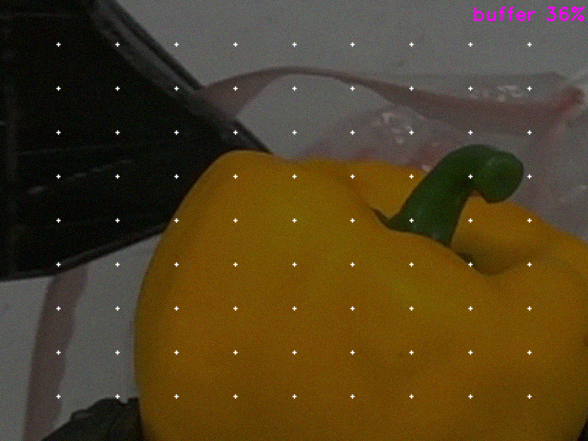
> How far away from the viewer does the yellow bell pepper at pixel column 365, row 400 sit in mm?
The depth is 120mm.
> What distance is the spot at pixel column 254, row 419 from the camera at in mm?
Looks like 127mm.
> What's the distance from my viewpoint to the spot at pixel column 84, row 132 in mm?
Estimated at 210mm.
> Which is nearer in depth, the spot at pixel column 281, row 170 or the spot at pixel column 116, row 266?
The spot at pixel column 281, row 170 is closer.
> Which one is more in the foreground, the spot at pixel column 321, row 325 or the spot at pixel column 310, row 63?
That's the spot at pixel column 321, row 325.
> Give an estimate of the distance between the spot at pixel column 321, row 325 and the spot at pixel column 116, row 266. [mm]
Approximately 440mm.
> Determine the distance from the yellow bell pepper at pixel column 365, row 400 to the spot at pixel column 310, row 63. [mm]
approx 484mm
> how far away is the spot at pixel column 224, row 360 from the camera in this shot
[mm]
About 129mm from the camera.
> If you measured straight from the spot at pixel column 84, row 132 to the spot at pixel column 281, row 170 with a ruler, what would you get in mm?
Estimated: 88mm.
